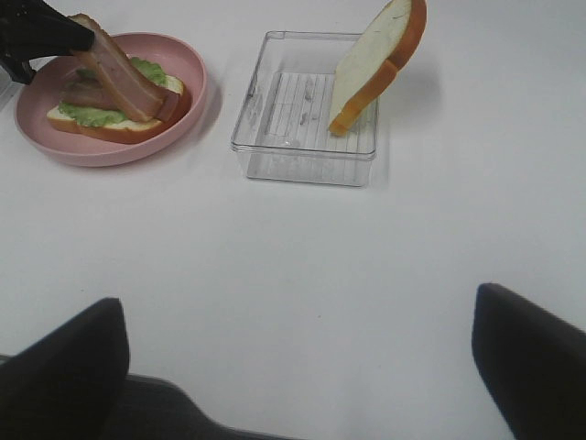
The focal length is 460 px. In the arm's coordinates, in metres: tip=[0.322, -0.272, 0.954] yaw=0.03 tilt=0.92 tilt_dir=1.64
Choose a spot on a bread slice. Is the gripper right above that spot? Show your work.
Bread slice: pixel (383, 49)
Spot straight below the gripper: (304, 424)
Error right in the image ≈ 0.080 m
Error up in the image ≈ 0.301 m
Image right, in the arm's axes = (cos(yaw), sin(yaw)) = (cos(0.03), sin(0.03)) = (1.000, 0.030)
Image up, in the arm's axes = (-sin(yaw), cos(yaw)) = (-0.030, 1.000)
Move = error right × image right + error up × image up = 0.080 × (1.000, 0.030) + 0.301 × (-0.030, 1.000) = (0.071, 0.303) m
Target = tip + move = (0.322, -0.272) + (0.071, 0.303) = (0.393, 0.031) m
Distance to move = √(0.071² + 0.303²) = 0.311 m
Lined up (within 0.02 m)? 0.311 ≥ 0.02, so no
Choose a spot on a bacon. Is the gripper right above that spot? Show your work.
Bacon: pixel (137, 96)
Spot straight below the gripper: (304, 424)
Error right in the image ≈ -0.163 m
Error up in the image ≈ 0.305 m
Image right, in the arm's axes = (cos(yaw), sin(yaw)) = (cos(0.03), sin(0.03)) = (1.000, 0.030)
Image up, in the arm's axes = (-sin(yaw), cos(yaw)) = (-0.030, 1.000)
Move = error right × image right + error up × image up = -0.163 × (1.000, 0.030) + 0.305 × (-0.030, 1.000) = (-0.172, 0.300) m
Target = tip + move = (0.322, -0.272) + (-0.172, 0.300) = (0.150, 0.028) m
Distance to move = √((-0.172)² + 0.300²) = 0.346 m
Lined up (within 0.02 m)? 0.346 ≥ 0.02, so no
